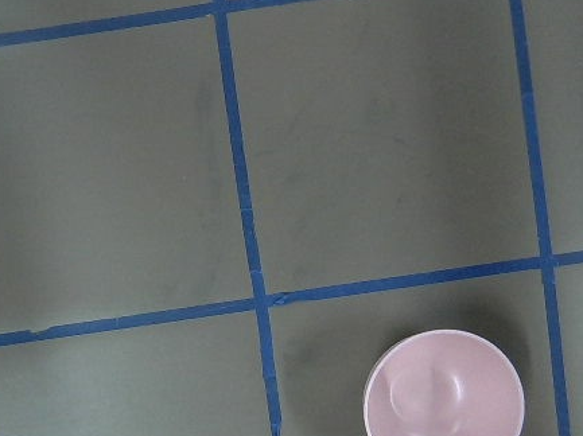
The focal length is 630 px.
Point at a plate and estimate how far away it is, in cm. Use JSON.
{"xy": [444, 396], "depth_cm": 51.3}
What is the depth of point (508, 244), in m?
0.507
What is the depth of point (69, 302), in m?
0.507
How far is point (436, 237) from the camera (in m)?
0.506
